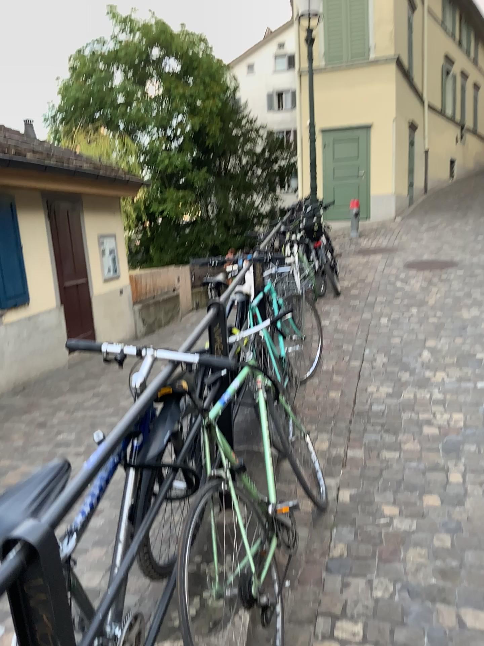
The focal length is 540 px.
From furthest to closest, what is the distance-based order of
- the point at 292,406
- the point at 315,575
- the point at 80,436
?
the point at 80,436 > the point at 292,406 > the point at 315,575

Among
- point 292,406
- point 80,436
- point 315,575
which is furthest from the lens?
point 80,436

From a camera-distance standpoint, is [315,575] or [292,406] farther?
[292,406]

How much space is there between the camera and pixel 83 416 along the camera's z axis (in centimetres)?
494

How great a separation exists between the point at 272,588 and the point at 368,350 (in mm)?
2727

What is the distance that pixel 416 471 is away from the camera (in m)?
2.73

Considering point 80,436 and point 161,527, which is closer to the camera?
point 161,527

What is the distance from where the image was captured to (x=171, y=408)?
180 centimetres

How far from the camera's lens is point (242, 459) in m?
2.84

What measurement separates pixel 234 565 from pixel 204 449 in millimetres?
459

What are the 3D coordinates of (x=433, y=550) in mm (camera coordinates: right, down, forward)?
(776, 932, 2184)

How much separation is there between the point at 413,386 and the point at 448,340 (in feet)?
3.30

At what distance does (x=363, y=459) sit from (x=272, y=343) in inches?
34.9

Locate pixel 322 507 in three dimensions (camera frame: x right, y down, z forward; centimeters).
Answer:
(37, 86, 248)

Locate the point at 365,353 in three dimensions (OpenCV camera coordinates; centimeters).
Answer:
(102, 27, 445)

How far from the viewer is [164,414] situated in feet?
5.76

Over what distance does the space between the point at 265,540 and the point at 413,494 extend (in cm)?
85

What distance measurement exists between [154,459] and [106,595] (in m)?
0.47

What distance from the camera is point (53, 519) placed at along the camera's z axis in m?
0.91

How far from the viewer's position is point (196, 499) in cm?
169

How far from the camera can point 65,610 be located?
0.92m

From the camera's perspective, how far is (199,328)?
202 centimetres
